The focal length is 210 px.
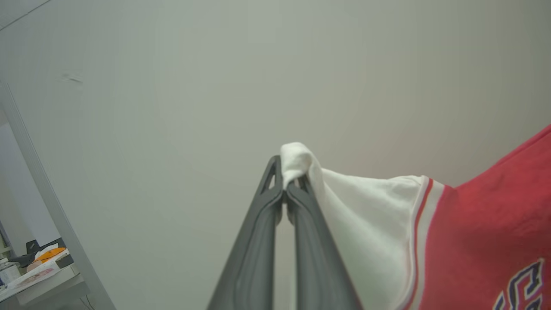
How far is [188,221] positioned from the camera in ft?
1.184

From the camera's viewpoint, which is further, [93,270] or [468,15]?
[93,270]

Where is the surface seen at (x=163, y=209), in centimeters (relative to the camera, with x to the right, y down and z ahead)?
(-19.5, 10.7, 36.2)

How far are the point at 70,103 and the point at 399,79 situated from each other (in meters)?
0.581

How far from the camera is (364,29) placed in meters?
0.327

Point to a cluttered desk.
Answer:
(38, 276)

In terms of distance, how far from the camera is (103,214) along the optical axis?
37.0cm

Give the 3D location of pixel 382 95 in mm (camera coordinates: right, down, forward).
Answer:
(171, -84, 335)

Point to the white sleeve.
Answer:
(370, 215)

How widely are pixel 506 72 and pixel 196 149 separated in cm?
53.9

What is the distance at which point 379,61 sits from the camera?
0.330 m

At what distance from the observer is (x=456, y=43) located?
1.058 feet

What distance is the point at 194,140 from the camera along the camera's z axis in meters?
0.352

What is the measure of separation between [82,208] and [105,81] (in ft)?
0.803

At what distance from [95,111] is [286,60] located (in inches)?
13.65

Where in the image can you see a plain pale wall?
(172, 86)

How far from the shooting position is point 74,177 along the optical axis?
0.385 meters

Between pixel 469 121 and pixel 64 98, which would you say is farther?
pixel 64 98

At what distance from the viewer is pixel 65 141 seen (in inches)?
15.02

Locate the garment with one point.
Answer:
(474, 224)
